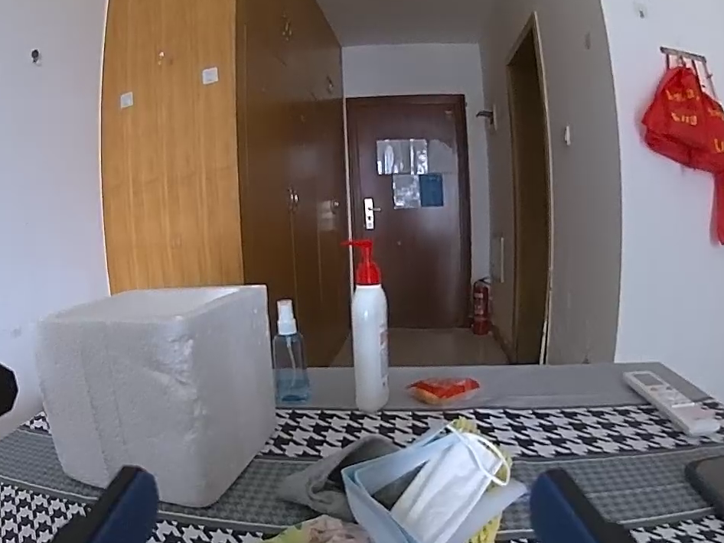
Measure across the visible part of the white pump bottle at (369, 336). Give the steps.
True span: about 19.9 cm
Endpoints: (363, 238), (375, 410)
Span in pixels = sqrt((375 - 363)^2 + (410 - 238)^2) = 172 px
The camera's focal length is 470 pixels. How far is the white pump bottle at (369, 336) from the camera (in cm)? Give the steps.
Distance = focal length * true span / span in pixels = 470 * 19.9 / 172 = 54.4 cm
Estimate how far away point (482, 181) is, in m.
3.698
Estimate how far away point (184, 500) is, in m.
0.357
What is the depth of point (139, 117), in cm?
150.0
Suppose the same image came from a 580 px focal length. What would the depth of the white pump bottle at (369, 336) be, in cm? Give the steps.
Distance = focal length * true span / span in pixels = 580 * 19.9 / 172 = 67.1 cm
